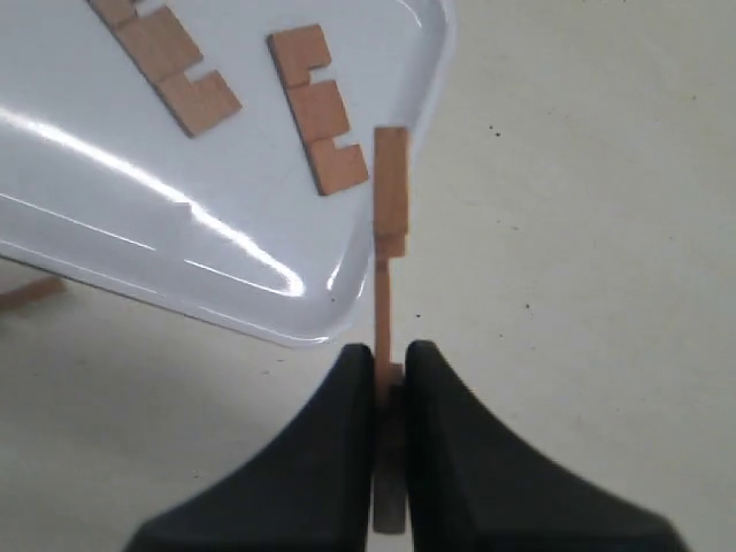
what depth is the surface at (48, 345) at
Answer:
~21.1 cm
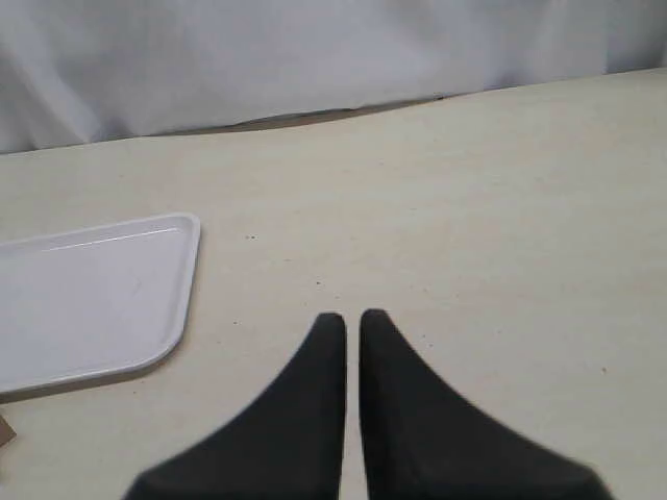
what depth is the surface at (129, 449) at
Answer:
~31.0 cm
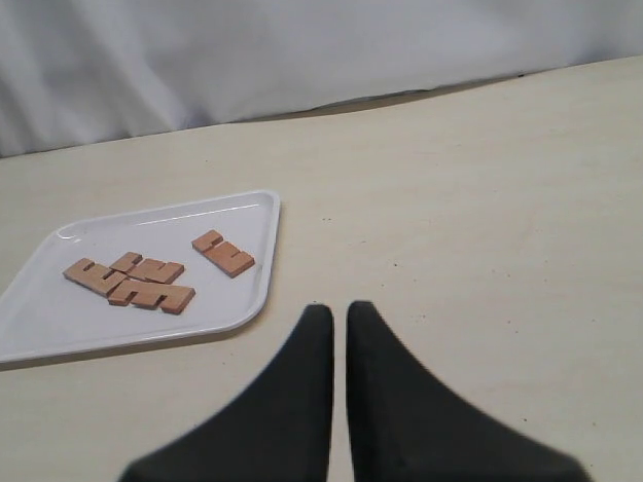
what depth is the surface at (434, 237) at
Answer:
~42.8 cm
